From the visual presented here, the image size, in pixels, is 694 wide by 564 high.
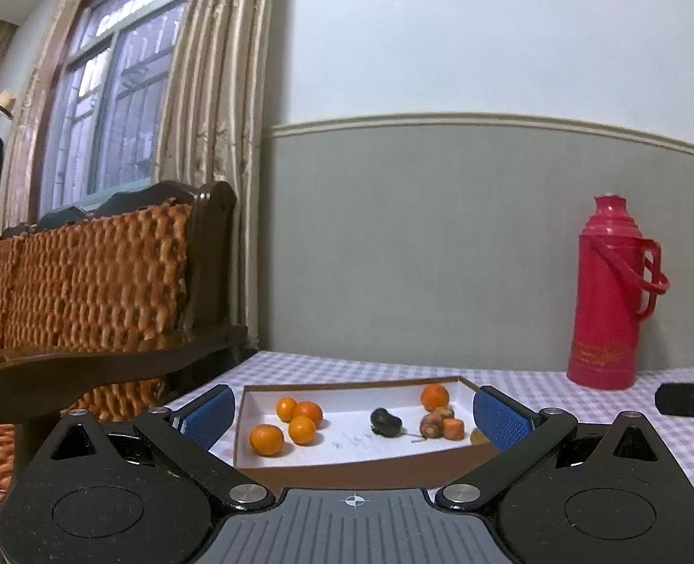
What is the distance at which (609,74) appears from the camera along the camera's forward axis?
24.67 inches

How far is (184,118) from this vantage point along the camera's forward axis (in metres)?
0.83

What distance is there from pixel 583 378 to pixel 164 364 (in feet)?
2.48

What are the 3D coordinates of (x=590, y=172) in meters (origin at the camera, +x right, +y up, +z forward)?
(0.540, 0.253, 0.654)

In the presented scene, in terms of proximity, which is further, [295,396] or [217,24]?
[217,24]

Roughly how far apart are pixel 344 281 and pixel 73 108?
1.97 metres

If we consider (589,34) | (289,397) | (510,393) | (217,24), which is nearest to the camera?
(289,397)

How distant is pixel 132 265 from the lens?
75.0 centimetres

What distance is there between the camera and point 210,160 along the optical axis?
2.718ft

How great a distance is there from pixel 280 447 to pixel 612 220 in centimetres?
66.9

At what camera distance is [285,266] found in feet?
2.84

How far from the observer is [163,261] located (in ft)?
2.39

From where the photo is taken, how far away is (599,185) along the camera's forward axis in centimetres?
64.9

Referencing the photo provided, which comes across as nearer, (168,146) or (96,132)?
(168,146)

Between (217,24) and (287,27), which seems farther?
(287,27)

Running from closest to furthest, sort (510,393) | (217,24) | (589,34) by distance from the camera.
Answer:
(510,393), (589,34), (217,24)

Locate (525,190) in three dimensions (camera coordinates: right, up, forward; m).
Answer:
(0.384, 0.203, 0.702)

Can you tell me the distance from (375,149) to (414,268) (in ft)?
0.94

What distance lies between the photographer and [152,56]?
1212 mm

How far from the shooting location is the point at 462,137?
73.6 centimetres

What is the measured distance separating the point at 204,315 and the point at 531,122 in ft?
2.76

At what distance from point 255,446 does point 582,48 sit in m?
1.09

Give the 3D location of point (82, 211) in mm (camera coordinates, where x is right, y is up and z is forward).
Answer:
(-866, 241, 946)
